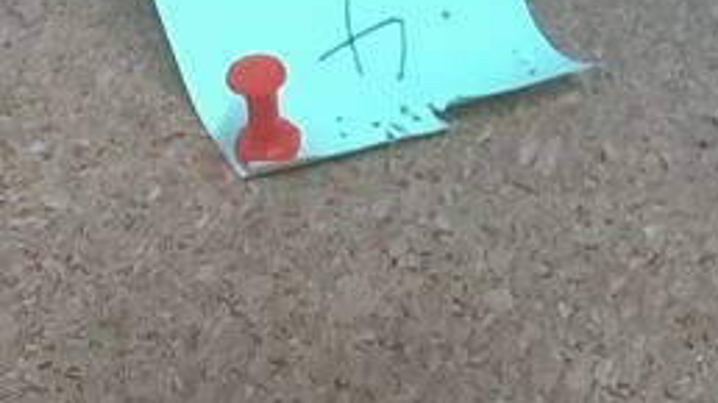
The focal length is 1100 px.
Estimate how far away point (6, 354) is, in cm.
11.5
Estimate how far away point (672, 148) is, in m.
0.139
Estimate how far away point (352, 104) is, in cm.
14.2
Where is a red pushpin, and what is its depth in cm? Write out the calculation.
Position in the image: (268, 112)
Edge pixels: (257, 53), (269, 161)
Apparent size = √((269 − 257)² + (161 − 53)²) = 109 px
Real size ≈ 1.3 cm
Distance = focal length × real size / apparent size = 1100 × 1.3 / 109 = 13.1 cm
